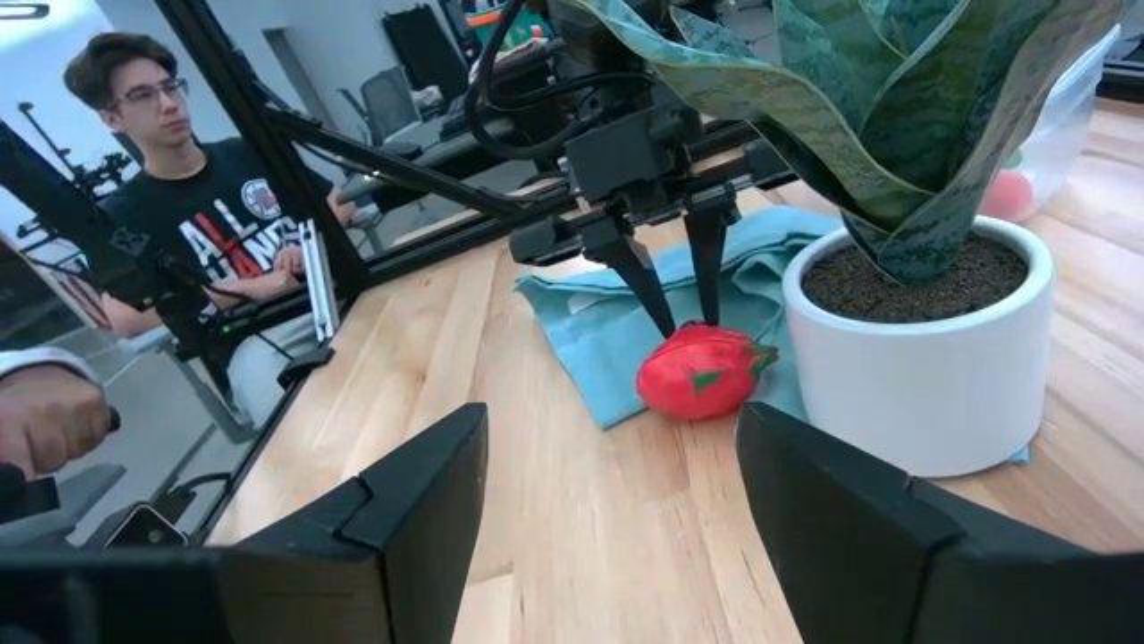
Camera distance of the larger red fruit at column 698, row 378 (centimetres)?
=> 29.4 cm.
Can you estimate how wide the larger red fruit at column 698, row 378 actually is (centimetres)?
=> 5.3 cm.
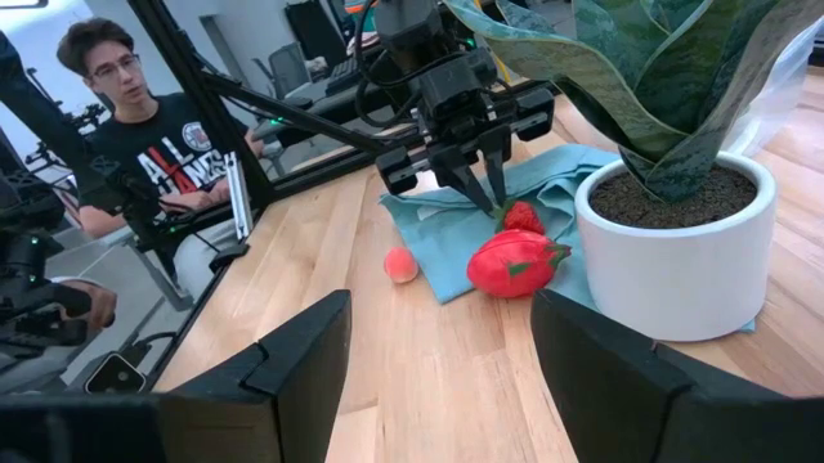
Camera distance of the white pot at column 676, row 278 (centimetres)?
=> 21.1 cm.
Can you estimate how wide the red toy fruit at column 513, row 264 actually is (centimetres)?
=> 5.4 cm.
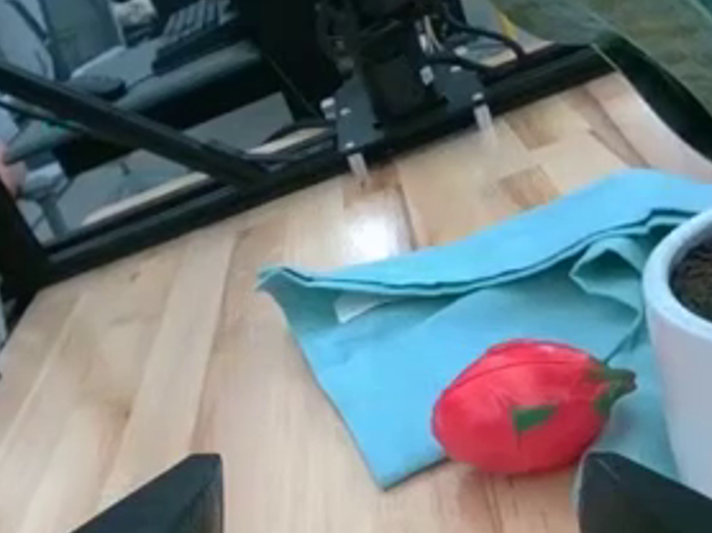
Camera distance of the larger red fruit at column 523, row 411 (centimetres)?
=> 29.4 cm.
